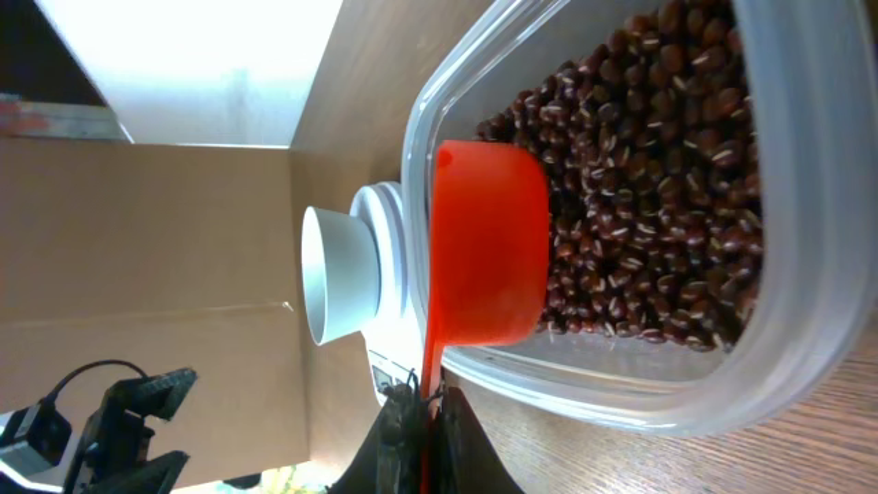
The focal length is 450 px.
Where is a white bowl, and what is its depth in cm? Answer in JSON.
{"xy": [339, 254], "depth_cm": 34.3}
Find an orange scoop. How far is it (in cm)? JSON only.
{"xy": [489, 221], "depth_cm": 10.2}
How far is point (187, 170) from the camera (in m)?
1.094
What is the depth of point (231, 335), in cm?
109.5
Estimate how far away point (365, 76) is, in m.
0.518
